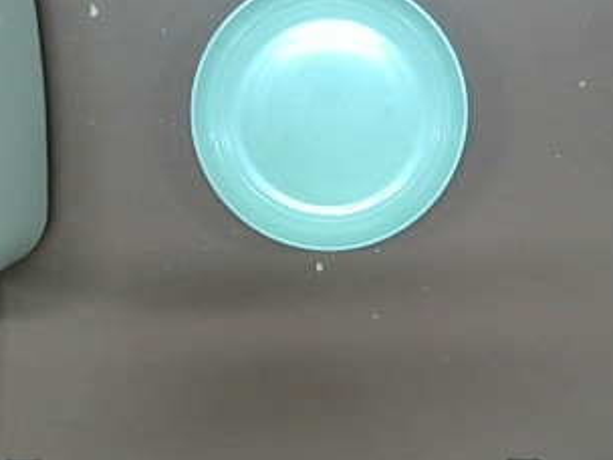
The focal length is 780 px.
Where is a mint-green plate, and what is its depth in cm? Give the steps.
Location: (327, 97)
Endpoints: (192, 111), (466, 111)
Apparent span = 466 − 192 = 274 px
Physical span ≈ 19.7 cm
Distance from the camera = focal length × physical span ÷ apparent span = 780 × 19.7 ÷ 274 = 56.1 cm
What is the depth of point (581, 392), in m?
0.611
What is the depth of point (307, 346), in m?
0.606
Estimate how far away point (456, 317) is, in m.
0.603
